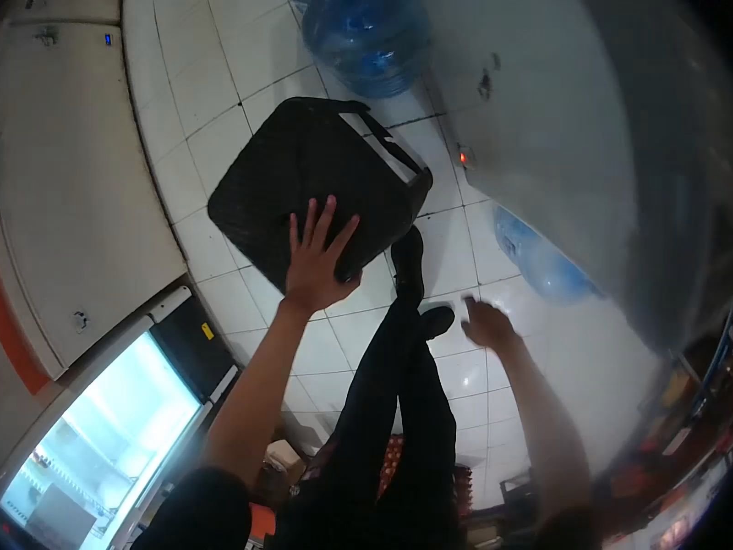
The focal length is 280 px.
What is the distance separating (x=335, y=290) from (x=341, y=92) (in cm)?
65.9

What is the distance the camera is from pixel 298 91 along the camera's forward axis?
0.772 m

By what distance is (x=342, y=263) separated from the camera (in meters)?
0.462

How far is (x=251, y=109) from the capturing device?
2.662 ft

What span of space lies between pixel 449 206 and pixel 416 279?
0.869 feet

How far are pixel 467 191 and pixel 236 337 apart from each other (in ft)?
4.227

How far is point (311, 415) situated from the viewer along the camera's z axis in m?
1.399

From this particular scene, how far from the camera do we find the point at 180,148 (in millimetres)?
907

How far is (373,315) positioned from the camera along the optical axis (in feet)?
3.633

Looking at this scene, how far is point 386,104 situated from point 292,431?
5.613 feet

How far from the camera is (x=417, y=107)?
752mm

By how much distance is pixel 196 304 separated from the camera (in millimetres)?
1138

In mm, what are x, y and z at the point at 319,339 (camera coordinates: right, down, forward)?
(-202, 280, 1199)

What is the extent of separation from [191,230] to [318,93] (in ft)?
2.632

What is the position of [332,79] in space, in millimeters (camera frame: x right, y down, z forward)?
(-100, -623, 741)

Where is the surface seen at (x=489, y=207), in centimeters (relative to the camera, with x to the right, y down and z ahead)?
(40.5, -21.7, 84.7)

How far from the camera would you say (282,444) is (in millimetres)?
1303
